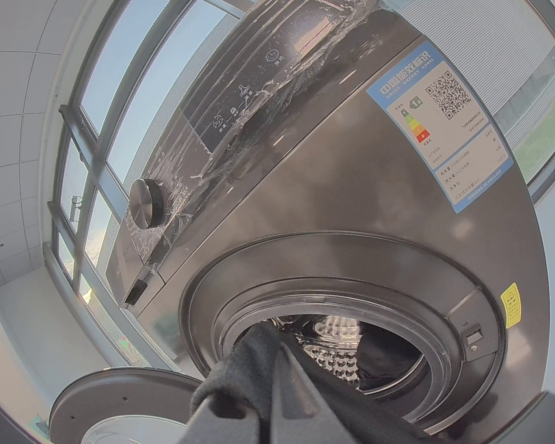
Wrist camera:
How far away does pixel x=240, y=146 sit from the point where this was shot? (in cm)
Answer: Pixel x=240, y=146 has a depth from the camera of 15.9 centimeters.
Give the depth of pixel x=89, y=133 relative to the camera. (in cm)
Answer: Seen from the camera, pixel x=89, y=133 lies at a depth of 130.1 centimeters.
Report the depth value at pixel x=82, y=298. (in cm)
Answer: Pixel x=82, y=298 has a depth from the camera of 238.1 centimeters.
From pixel x=183, y=140, how far is pixel x=187, y=169? (in cm)
Answer: The 3D distance between pixel x=183, y=140 and pixel x=187, y=169 comes to 2.9 centimeters.
